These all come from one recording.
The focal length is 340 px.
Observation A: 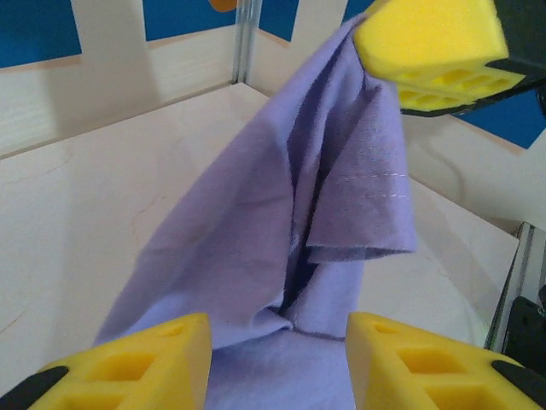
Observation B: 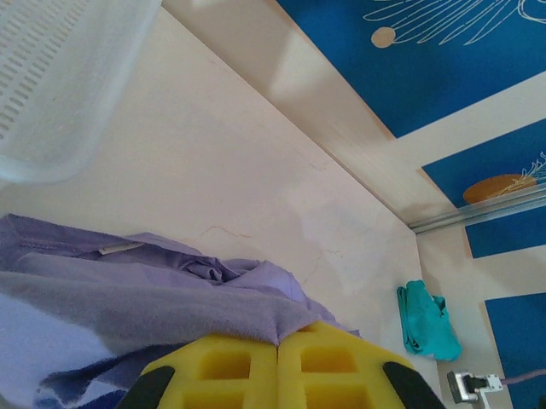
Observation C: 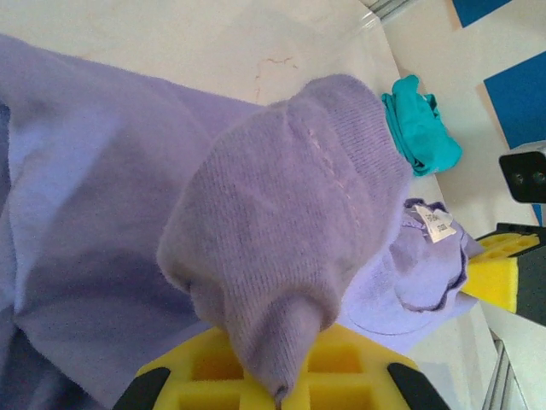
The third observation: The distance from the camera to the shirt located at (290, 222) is 0.058 m.
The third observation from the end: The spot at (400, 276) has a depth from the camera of 0.491 m.
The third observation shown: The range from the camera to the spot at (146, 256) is 0.146 m.
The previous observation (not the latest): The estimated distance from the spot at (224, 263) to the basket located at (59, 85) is 0.254 m.
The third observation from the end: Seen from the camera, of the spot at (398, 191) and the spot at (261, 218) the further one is the spot at (261, 218).
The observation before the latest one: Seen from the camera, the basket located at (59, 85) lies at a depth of 0.323 m.
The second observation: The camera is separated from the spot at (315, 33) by 0.514 m.
